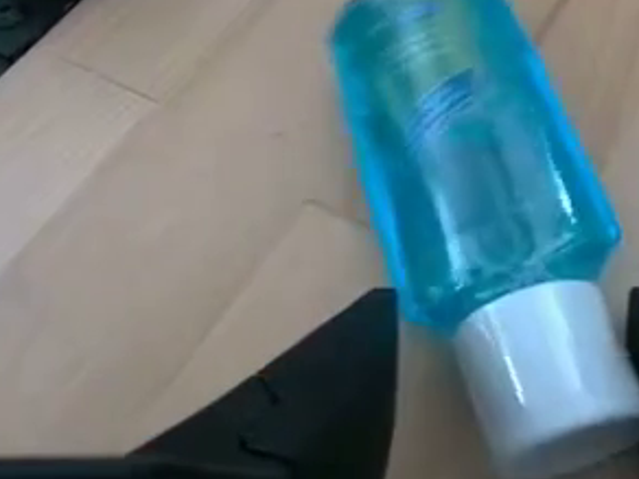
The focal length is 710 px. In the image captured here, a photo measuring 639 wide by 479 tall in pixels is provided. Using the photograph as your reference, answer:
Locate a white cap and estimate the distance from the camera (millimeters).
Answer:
(550, 370), 88 millimeters

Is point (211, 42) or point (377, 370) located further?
point (211, 42)

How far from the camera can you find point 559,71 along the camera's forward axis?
132 mm

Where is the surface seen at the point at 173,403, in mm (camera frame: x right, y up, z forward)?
(-23, -27, 125)

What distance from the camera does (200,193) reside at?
14.5 cm

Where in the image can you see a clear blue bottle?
[462, 149]

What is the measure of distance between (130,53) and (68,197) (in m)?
0.039

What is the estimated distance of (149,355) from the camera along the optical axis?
13.1cm

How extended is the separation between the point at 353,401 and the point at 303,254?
5.7 centimetres

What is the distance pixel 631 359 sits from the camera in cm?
9.7

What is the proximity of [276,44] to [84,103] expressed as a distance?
45 millimetres

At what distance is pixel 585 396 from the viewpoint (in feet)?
0.284

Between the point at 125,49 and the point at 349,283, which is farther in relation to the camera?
the point at 125,49

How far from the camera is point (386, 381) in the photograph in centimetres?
9.2

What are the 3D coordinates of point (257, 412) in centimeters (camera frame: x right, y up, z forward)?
(-0.5, -1.6, 6.8)

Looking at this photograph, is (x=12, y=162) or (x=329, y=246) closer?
(x=329, y=246)

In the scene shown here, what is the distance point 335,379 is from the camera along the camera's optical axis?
74 millimetres

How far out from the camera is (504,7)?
0.122 meters
